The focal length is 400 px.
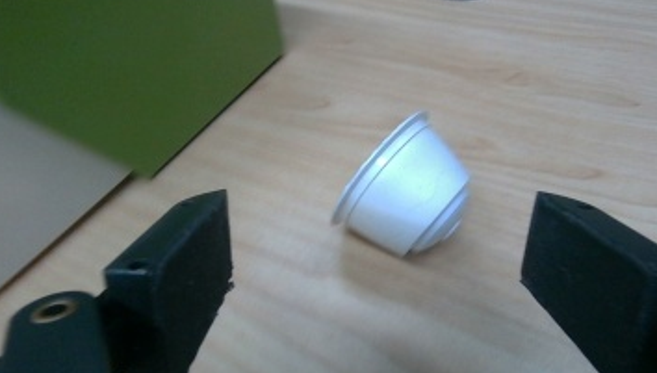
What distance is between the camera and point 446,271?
0.484 feet

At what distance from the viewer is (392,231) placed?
14.0 centimetres

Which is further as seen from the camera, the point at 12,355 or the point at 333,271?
the point at 333,271

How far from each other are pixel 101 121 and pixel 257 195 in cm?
6.8

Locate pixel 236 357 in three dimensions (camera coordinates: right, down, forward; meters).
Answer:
(-0.031, 0.057, 0.133)

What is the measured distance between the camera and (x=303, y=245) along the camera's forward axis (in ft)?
0.529

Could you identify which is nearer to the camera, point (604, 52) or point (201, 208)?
point (201, 208)

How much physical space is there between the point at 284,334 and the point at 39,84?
0.118m

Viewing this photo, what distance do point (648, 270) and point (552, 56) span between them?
0.692 ft

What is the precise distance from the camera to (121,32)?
157 mm

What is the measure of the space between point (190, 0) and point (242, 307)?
0.133 m

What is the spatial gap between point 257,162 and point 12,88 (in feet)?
0.312

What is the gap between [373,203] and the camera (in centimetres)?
13.8

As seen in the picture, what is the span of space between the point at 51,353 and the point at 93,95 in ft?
0.421

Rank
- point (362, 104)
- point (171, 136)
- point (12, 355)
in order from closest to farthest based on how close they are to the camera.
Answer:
point (12, 355)
point (171, 136)
point (362, 104)

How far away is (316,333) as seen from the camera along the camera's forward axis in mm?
136

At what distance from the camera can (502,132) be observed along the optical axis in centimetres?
19.5

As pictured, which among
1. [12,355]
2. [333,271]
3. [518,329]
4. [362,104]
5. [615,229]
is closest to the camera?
[12,355]

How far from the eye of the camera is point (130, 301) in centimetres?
6.4

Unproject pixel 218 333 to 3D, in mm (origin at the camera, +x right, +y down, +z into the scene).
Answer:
(-38, 51, 140)

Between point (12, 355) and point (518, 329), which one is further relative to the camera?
point (518, 329)

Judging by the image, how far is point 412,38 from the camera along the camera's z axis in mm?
262

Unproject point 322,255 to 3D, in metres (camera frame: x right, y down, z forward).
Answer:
(-0.002, 0.027, 0.157)
